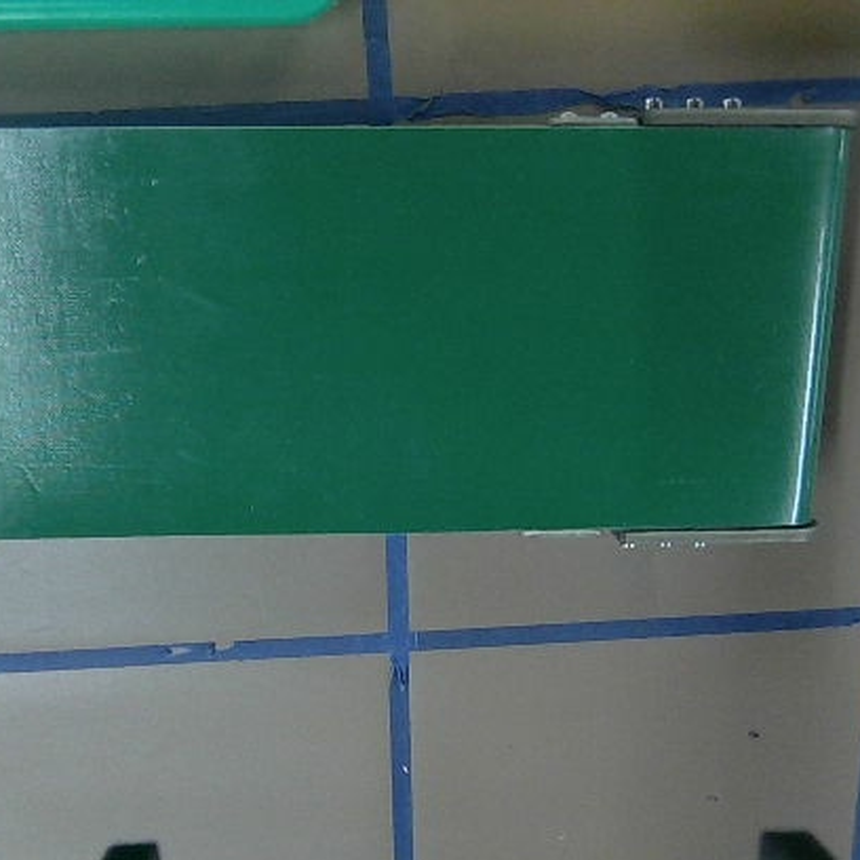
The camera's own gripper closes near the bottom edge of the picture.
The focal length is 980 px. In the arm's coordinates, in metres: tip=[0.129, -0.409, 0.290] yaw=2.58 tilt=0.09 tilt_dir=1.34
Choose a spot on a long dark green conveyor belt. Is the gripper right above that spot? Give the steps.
Long dark green conveyor belt: at (315, 327)
Spot straight below the gripper: (394, 539)
Offset right in the picture ~ -0.028 m
Offset up in the picture ~ 0.082 m
Picture right, in the arm's axes = (cos(yaw), sin(yaw)) = (cos(2.58), sin(2.58)) = (-0.846, 0.533)
Picture up, in the arm's axes = (-sin(yaw), cos(yaw)) = (-0.533, -0.846)
Move = offset right * picture right + offset up * picture up = -0.028 * (-0.846, 0.533) + 0.082 * (-0.533, -0.846) = (-0.020, -0.084) m
Goal = tip + move = (0.129, -0.409) + (-0.020, -0.084) = (0.109, -0.493) m
Distance to move = sqrt((-0.020)**2 + (-0.084)**2) = 0.086 m
Lined up (within 0.02 m)? 0.086 >= 0.02, so no
